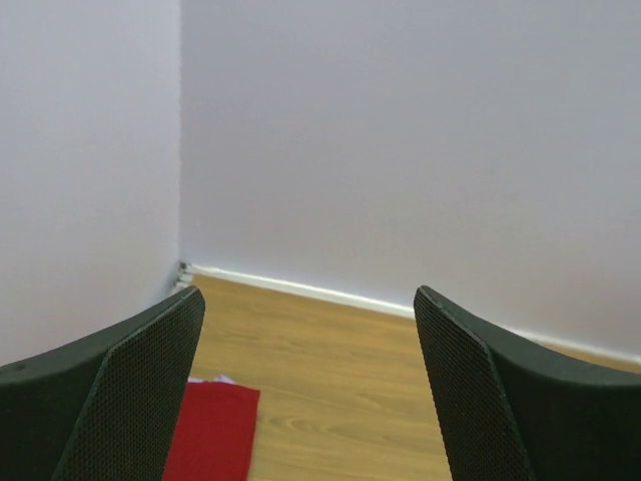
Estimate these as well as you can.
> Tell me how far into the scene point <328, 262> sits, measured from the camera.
87.8 centimeters from the camera.
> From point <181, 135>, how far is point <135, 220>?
The distance is about 21.1 centimeters.
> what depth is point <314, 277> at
Its depth is about 90.2 centimeters.
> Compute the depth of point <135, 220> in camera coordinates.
Close to 62.6 centimeters.
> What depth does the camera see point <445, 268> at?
Maybe 86.4 centimeters.
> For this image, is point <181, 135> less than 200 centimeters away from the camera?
yes
